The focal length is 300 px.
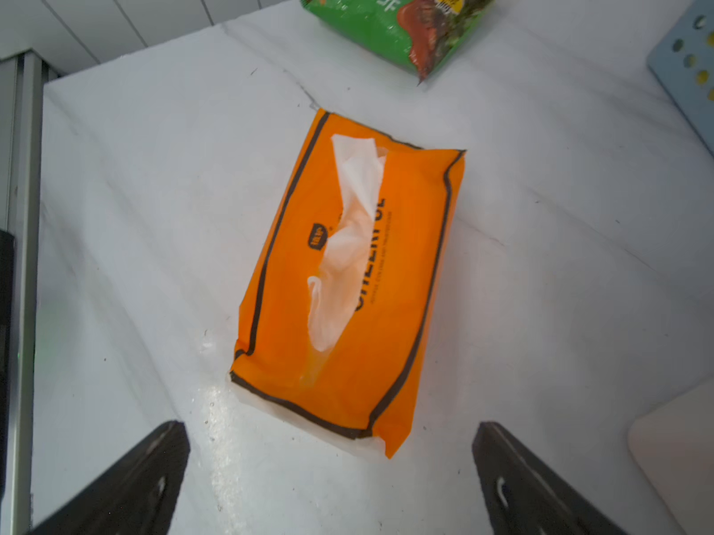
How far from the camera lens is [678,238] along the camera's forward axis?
0.748ft

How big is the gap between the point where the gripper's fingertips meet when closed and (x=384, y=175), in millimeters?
106

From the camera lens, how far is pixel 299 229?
14.6cm

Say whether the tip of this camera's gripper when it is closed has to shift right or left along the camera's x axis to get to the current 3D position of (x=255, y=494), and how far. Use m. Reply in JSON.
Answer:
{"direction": "left", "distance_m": 0.055}

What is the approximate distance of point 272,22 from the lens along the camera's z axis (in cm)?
30.1

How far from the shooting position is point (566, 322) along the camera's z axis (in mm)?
210

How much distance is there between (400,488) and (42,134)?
0.422 metres

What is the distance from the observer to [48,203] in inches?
9.55

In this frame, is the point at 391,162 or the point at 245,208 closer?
the point at 391,162

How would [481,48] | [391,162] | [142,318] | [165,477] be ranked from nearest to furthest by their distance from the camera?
1. [165,477]
2. [391,162]
3. [142,318]
4. [481,48]

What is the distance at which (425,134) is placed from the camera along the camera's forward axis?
0.839 feet

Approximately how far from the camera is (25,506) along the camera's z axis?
0.583ft

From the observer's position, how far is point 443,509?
0.178 meters

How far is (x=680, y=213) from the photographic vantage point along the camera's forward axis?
0.767ft

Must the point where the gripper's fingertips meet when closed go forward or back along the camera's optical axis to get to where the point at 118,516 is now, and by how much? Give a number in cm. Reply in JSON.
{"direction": "back", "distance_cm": 3.3}

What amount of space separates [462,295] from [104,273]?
0.901 ft

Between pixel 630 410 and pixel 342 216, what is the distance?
0.674 ft

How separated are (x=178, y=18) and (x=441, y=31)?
0.950ft

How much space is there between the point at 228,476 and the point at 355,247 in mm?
161

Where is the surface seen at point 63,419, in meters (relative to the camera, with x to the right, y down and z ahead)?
(-0.206, 0.099, 0.191)

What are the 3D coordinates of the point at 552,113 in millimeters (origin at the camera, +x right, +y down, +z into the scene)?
(158, -118, 261)

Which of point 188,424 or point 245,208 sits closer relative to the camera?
point 188,424

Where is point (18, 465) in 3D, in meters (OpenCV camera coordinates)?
(-0.230, 0.126, 0.182)

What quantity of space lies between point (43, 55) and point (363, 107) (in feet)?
1.196

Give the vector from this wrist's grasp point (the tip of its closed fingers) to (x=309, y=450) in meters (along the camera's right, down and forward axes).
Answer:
(-0.023, 0.057, 0.092)

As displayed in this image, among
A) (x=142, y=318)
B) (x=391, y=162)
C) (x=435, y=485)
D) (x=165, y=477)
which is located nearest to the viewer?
(x=165, y=477)

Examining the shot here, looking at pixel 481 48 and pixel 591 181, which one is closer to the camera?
pixel 591 181
